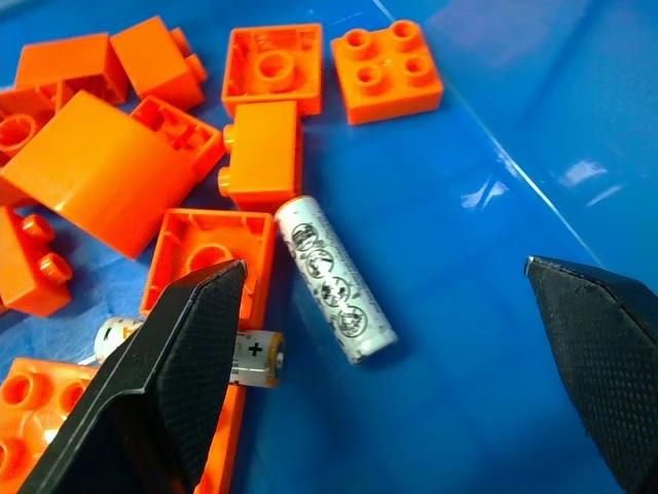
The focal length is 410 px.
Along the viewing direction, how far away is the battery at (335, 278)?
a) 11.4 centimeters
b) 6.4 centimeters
a) 11.4 centimeters
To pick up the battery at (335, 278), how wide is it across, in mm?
15 millimeters
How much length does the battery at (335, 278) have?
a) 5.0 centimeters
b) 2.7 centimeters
a) 5.0 centimeters
